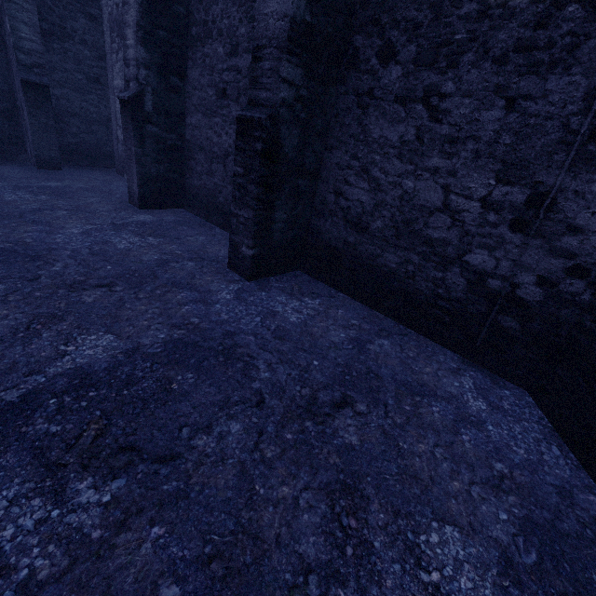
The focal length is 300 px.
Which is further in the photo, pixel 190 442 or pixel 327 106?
pixel 327 106

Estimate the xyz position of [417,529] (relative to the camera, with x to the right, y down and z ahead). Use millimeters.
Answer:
(786, 1521, 1958)

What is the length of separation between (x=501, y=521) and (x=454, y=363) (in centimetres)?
192

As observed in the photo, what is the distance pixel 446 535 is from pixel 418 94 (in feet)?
14.4

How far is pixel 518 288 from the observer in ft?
11.1

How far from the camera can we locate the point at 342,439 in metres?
2.47

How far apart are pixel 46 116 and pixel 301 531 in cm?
1185

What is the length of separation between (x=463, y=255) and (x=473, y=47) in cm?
222

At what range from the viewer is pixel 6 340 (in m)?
2.74

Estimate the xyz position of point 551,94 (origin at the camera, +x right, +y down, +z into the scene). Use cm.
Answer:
(244, -195, 286)

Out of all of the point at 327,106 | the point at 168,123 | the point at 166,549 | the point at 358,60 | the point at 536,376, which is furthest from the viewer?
the point at 168,123

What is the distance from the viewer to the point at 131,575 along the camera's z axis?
4.97 feet

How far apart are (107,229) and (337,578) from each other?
20.4 ft

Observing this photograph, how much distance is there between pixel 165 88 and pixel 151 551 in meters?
7.97

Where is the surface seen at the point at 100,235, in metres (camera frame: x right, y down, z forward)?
(-3.54, -1.13, 5.34)

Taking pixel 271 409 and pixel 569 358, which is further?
pixel 569 358

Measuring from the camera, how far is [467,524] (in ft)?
6.71

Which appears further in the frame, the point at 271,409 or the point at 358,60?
the point at 358,60

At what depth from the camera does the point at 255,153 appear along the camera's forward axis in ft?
13.0

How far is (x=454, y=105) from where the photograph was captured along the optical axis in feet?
11.2

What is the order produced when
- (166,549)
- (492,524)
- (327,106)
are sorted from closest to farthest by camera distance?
(166,549) → (492,524) → (327,106)

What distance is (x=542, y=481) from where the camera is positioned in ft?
8.08

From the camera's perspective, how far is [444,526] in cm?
201
